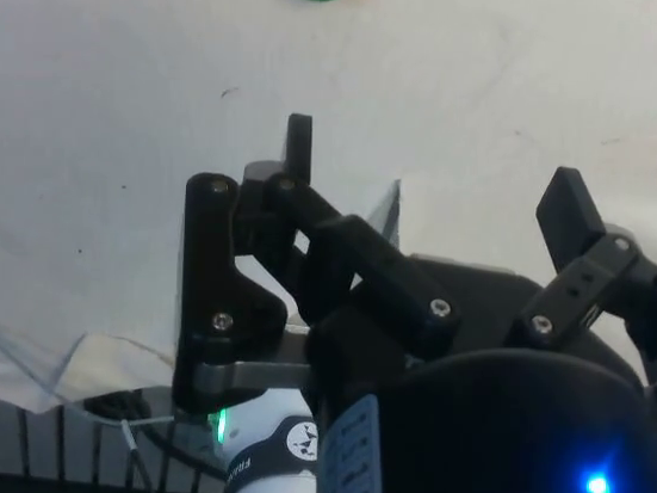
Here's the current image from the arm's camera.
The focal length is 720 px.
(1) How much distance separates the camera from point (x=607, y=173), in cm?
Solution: 59.0 cm.
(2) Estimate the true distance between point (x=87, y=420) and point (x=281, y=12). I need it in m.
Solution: 0.526 m.
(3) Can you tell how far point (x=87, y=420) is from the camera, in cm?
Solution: 81.4 cm.
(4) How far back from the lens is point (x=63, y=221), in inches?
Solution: 24.7 in.
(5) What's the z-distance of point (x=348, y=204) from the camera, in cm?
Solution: 61.2 cm.
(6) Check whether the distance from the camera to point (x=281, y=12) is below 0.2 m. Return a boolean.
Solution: False
